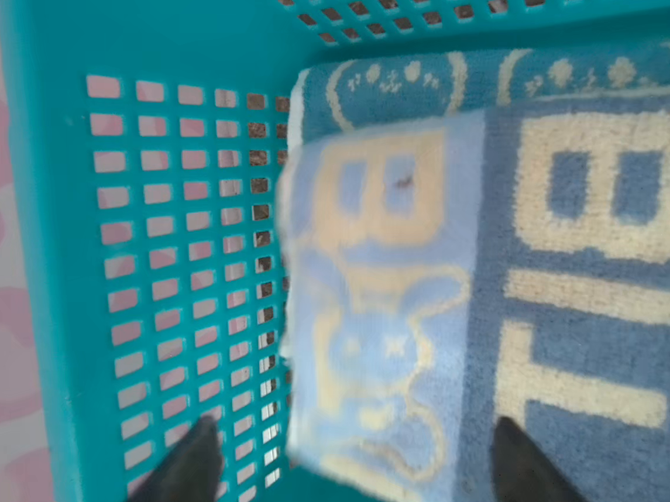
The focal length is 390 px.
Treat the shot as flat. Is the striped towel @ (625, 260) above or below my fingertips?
In the shot, the striped towel @ (625, 260) is above the fingertips.
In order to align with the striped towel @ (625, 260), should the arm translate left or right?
Easy: right.
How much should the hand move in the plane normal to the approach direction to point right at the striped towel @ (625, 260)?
The gripper should go 7.0 cm right and 3.3 cm up.
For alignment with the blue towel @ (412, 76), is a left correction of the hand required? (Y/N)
N
